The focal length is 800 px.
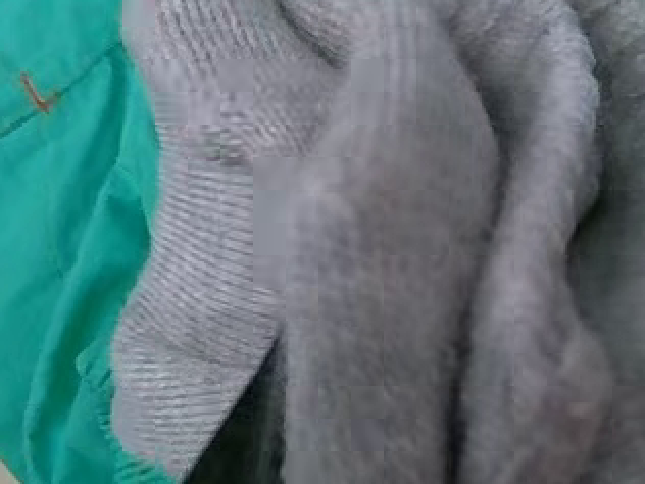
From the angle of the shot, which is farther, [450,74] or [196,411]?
[196,411]

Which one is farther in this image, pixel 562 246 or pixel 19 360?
pixel 19 360

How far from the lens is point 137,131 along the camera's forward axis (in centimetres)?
15.3

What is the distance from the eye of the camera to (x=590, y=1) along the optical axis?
0.259 ft

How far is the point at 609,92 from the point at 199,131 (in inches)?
1.67

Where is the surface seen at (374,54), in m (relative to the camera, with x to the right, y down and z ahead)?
(0.005, -0.017, 0.072)

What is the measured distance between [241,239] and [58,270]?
0.295 ft

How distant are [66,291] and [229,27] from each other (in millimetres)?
89

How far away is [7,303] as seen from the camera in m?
0.17

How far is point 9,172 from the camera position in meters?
0.17

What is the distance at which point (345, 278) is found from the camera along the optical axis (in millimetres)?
56

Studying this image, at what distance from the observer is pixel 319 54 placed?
0.284 ft

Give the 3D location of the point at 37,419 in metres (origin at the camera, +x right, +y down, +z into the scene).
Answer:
(-0.054, 0.034, 0.159)

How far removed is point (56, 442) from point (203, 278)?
0.08 m

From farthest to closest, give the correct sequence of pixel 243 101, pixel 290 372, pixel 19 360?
1. pixel 19 360
2. pixel 243 101
3. pixel 290 372

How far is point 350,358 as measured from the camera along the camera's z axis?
56 mm

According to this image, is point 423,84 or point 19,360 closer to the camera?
point 423,84

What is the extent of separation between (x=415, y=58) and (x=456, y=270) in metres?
0.02

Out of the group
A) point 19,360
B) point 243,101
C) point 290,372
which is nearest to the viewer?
point 290,372

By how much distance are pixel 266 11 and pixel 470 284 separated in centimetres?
4.3

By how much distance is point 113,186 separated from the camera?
0.16 meters

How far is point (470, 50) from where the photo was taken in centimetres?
8.1

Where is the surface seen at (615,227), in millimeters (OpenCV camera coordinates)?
(25, -1, 68)
